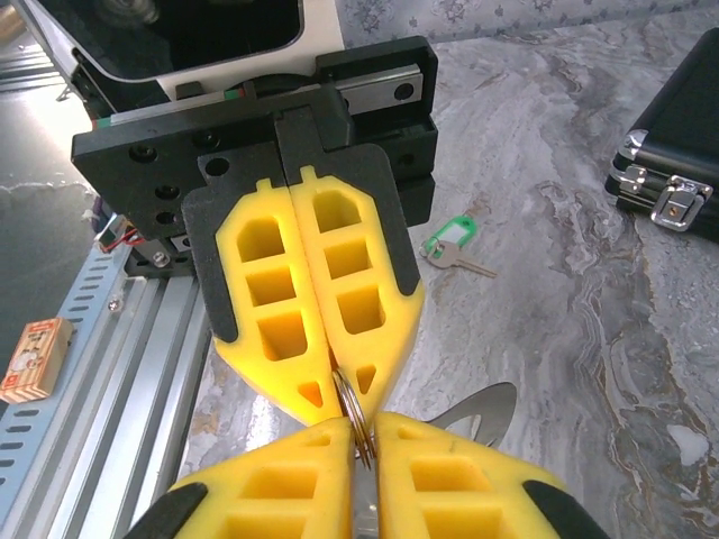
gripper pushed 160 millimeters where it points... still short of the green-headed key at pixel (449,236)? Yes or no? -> yes
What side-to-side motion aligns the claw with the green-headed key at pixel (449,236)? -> right: 72 millimeters
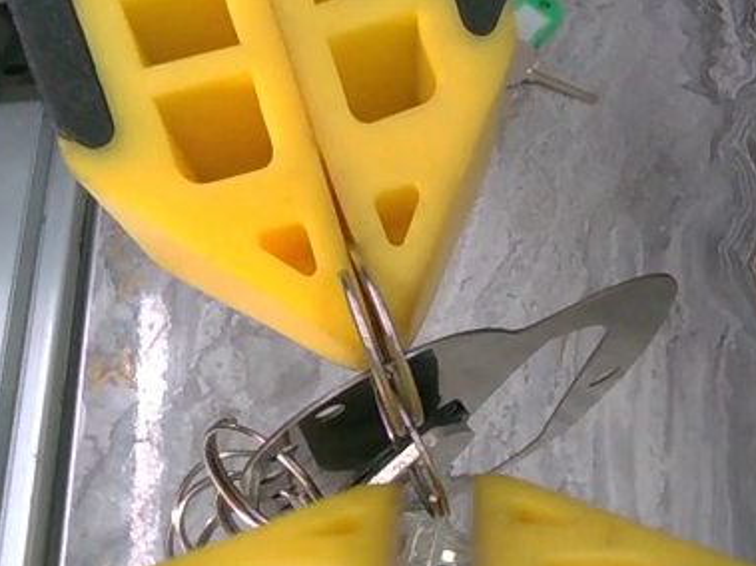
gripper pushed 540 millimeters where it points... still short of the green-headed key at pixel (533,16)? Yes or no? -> no
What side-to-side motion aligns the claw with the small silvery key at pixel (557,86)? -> right: 56 millimeters
